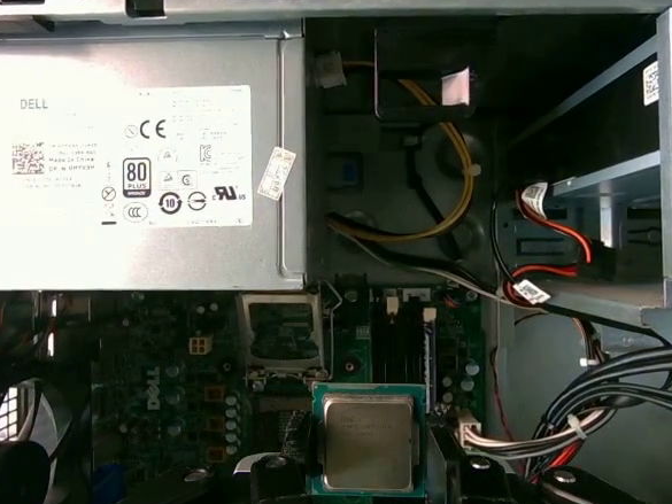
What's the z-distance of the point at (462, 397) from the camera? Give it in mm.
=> 269mm
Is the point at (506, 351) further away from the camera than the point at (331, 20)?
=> yes
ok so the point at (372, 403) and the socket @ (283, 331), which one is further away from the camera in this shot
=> the socket @ (283, 331)
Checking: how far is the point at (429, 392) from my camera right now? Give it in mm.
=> 260mm
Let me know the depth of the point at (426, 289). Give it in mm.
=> 276mm
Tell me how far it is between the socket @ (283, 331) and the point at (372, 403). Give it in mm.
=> 138mm
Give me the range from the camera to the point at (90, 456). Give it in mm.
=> 232mm
